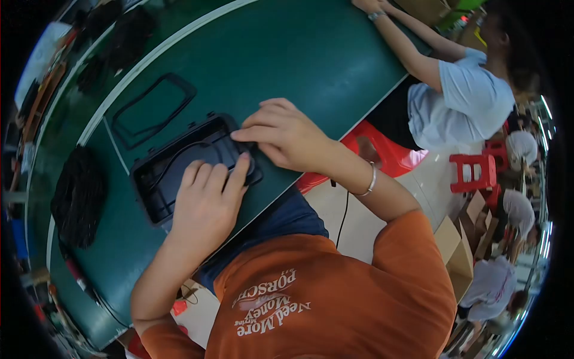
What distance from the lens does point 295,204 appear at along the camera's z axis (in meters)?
0.48

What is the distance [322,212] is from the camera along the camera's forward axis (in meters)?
1.06

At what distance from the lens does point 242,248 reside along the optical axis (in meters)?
0.43

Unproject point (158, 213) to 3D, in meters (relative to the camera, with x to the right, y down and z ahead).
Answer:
(-0.186, 0.050, 0.230)

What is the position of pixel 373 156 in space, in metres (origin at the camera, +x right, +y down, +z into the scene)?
(0.579, -0.145, 1.039)

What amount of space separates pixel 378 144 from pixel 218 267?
28.30 inches

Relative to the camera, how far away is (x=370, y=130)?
0.64 m

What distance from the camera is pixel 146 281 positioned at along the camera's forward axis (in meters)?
0.19

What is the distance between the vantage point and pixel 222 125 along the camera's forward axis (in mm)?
258

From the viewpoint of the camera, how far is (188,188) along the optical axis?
0.19 m

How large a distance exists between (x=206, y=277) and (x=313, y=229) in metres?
0.34

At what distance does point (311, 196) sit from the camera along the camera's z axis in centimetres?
102.3

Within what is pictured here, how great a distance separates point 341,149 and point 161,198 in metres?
0.28

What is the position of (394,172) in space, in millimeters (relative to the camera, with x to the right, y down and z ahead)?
(460, -32, 638)

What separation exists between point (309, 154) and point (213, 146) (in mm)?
146

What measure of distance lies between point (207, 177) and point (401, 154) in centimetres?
69.3

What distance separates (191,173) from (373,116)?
638 millimetres

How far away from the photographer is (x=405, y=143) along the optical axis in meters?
0.55
